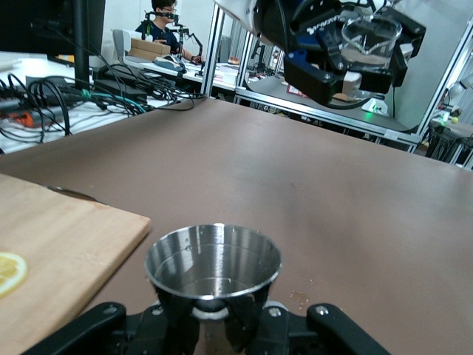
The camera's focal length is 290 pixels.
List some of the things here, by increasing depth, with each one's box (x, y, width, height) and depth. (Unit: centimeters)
- lemon slice: [0, 252, 27, 46], 25.6 cm
- wooden cutting board: [0, 175, 150, 179], 29.9 cm
- black monitor: [0, 0, 105, 89], 79.0 cm
- cardboard box: [128, 38, 42, 23], 230.8 cm

